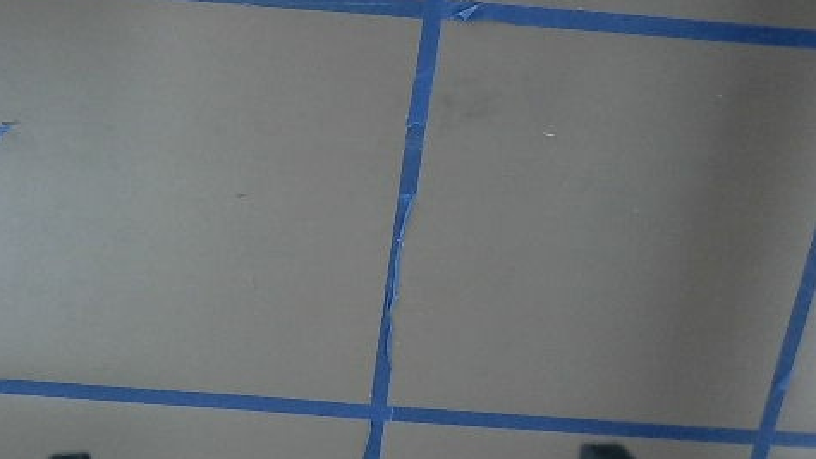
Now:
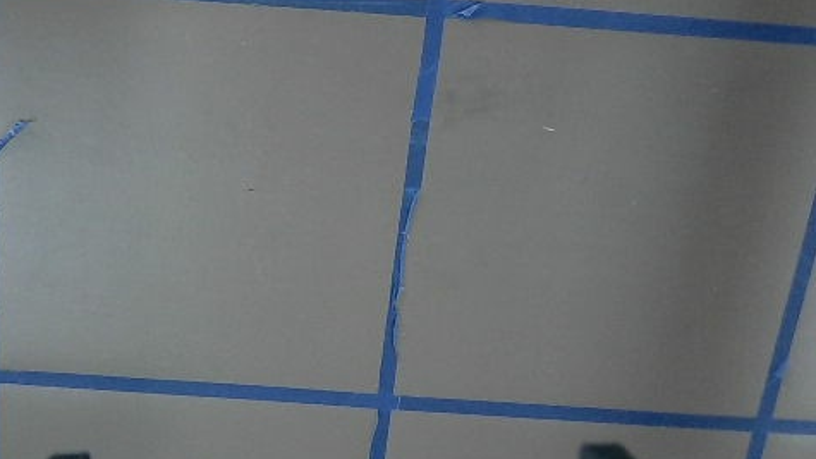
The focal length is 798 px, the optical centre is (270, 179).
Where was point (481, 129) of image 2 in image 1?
[479, 135]
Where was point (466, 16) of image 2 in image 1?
[464, 17]
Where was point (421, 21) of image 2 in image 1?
[418, 22]
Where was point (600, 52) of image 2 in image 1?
[602, 55]
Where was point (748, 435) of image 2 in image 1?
[749, 448]
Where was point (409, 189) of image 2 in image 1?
[404, 196]
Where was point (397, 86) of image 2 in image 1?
[392, 90]
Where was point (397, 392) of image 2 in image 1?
[390, 403]
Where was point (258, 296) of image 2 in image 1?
[248, 304]
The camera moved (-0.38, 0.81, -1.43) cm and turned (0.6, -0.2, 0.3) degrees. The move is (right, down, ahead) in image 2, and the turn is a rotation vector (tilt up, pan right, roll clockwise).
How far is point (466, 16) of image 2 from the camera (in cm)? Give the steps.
In image 1: (464, 17)
Lens distortion: small
Corrected for the turn = (464, 17) rotated by (-0.6, 0.2, -0.3) degrees = (466, 25)
Parallax in y = 25 - 16 = 9 px, too small to triangulate
Depth by eye ≈ 42.9 cm
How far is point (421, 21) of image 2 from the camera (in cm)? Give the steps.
In image 1: (418, 22)
Lens distortion: small
Corrected for the turn = (418, 22) rotated by (-0.6, 0.2, -0.3) degrees = (420, 30)
Parallax in y = 30 - 21 = 9 px, too small to triangulate
Depth by eye ≈ 42.9 cm
